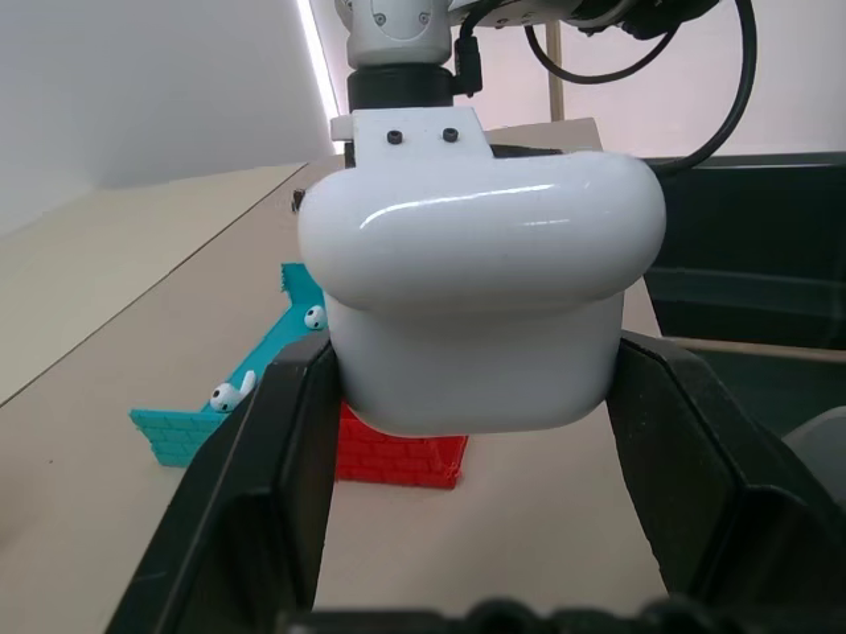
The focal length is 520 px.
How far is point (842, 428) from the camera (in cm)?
31.5
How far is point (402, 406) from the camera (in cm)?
9.0
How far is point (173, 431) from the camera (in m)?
0.230
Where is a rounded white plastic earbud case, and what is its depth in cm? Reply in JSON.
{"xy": [481, 297], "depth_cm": 7.2}
